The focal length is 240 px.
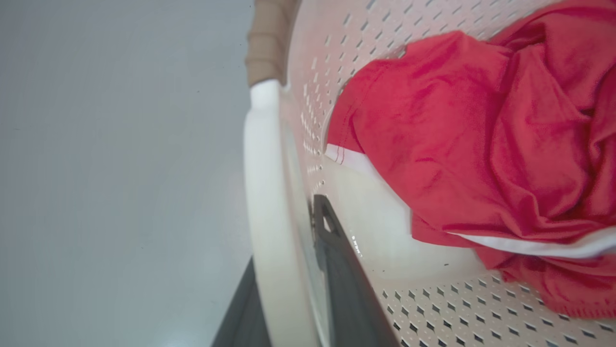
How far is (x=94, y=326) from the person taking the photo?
0.204 metres

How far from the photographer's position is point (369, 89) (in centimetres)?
17.4

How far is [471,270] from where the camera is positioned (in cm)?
20.3

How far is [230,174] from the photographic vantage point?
0.648 feet

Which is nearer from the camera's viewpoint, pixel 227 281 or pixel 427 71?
pixel 427 71

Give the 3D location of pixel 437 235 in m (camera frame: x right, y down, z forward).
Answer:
(0.105, 0.043, 0.195)

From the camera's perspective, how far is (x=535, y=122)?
0.149 meters

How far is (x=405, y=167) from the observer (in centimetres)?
18.5

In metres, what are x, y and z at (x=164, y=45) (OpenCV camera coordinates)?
(-0.115, -0.109, 0.181)

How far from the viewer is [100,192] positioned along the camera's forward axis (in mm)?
191

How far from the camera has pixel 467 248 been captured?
0.663ft

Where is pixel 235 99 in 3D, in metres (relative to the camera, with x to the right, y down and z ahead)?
(-0.061, -0.069, 0.191)

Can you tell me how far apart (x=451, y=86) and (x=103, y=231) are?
0.990 ft

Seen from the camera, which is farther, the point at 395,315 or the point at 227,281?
the point at 227,281

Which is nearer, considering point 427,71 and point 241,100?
point 427,71

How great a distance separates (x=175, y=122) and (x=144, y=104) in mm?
28

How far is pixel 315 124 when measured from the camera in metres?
0.162

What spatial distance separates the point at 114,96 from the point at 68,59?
0.047 meters

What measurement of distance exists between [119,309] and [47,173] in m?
0.131

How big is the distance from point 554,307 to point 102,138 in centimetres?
36.1

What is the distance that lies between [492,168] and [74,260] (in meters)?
0.347
